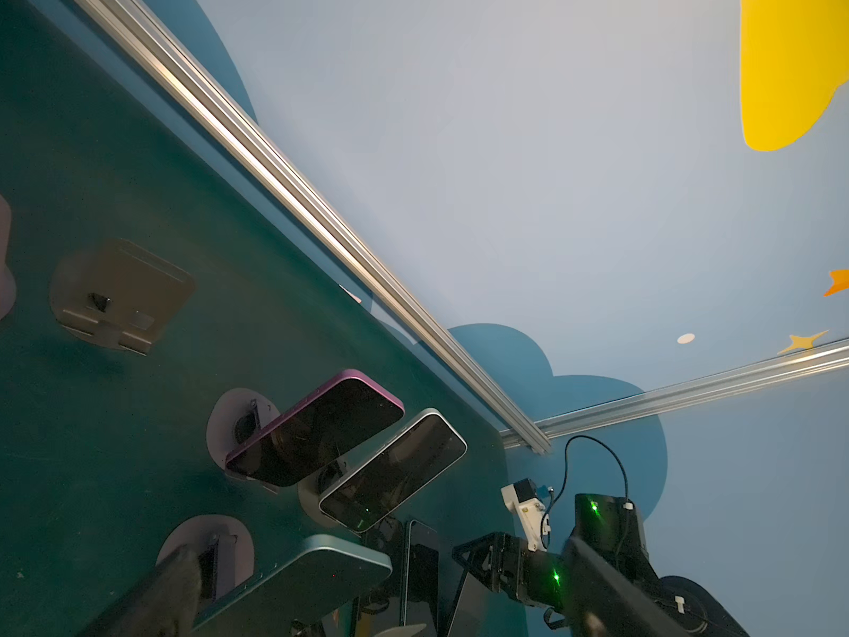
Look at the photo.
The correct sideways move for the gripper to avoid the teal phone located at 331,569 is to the right.
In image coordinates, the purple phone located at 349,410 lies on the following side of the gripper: left.
